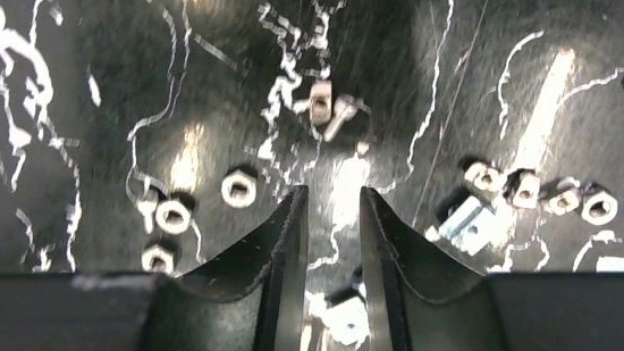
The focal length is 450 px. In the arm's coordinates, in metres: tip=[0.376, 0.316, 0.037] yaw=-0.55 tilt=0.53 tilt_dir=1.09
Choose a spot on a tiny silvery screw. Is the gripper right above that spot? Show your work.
Tiny silvery screw: pixel (345, 107)
Going straight down, the gripper lands at: (336, 167)
Offset right in the picture ≈ 0.003 m
Offset up in the picture ≈ 0.025 m
Picture right, in the arm's axes = (cos(yaw), sin(yaw)) = (cos(-0.55), sin(-0.55)) = (0.853, -0.523)
Picture up, in the arm's axes = (-sin(yaw), cos(yaw)) = (0.523, 0.853)
Move = offset right * picture right + offset up * picture up = 0.003 * (0.853, -0.523) + 0.025 * (0.523, 0.853) = (0.016, 0.020) m
New position = tip + move = (0.376, 0.316) + (0.016, 0.020) = (0.392, 0.336) m
Length of the move = sqrt(0.016^2 + 0.020^2) = 0.026 m
Lined up (within 0.02 m)? 0.026 >= 0.02, so no
